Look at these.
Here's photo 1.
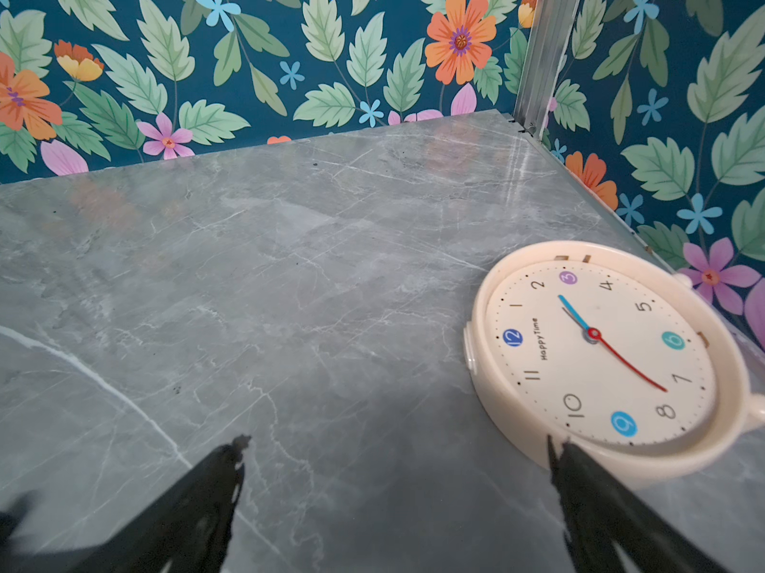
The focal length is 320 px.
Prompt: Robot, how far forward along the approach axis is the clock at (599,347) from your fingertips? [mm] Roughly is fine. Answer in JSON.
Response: {"result_mm": 72}

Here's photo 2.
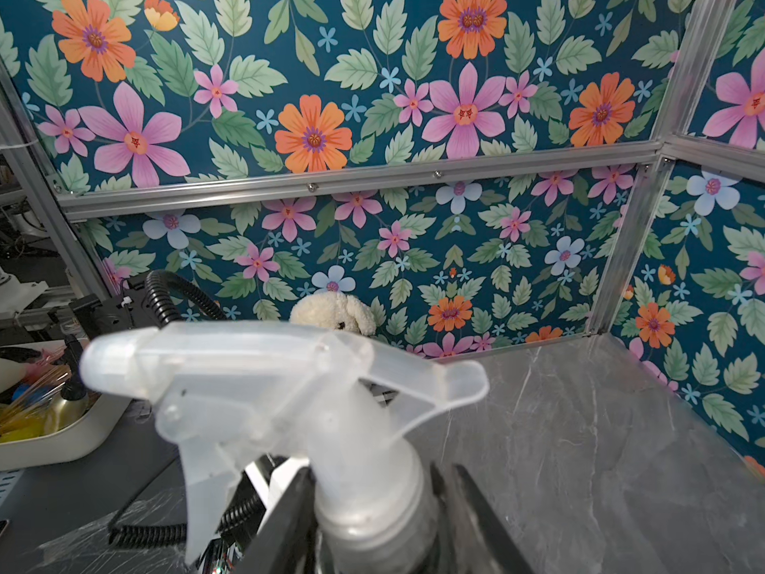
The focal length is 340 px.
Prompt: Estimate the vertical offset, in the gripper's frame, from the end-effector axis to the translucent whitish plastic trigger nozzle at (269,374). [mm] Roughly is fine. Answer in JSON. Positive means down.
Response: {"down_mm": -37}

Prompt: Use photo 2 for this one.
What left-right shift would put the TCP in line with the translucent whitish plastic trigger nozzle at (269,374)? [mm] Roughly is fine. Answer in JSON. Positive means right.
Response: {"right_mm": -24}

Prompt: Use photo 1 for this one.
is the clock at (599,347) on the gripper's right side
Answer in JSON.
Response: {"result": true}

